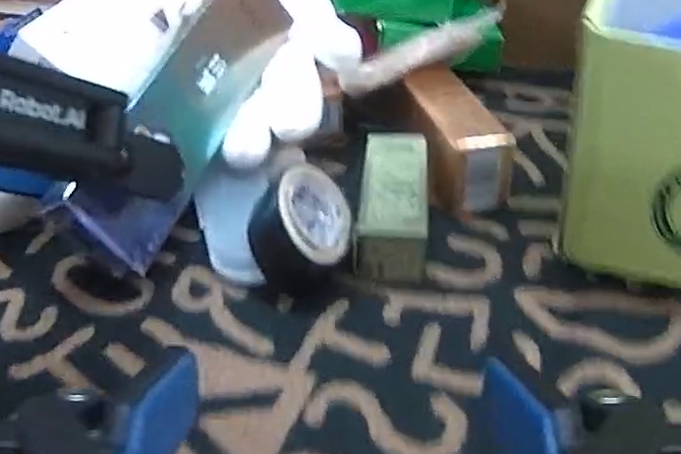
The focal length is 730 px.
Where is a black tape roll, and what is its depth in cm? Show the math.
Location: (299, 227)
Edges: (258, 202), (341, 261)
Apparent size = sqrt((341 - 258)^2 + (261 - 202)^2) = 102 px
Physical size ≈ 3.2 cm
Depth = focal length * physical size / apparent size = 730 * 3.2 / 102 = 22.9 cm
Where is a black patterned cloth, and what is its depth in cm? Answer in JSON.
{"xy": [332, 440], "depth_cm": 18.7}
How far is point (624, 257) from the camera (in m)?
0.23
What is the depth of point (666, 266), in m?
0.23
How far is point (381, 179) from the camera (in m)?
0.26
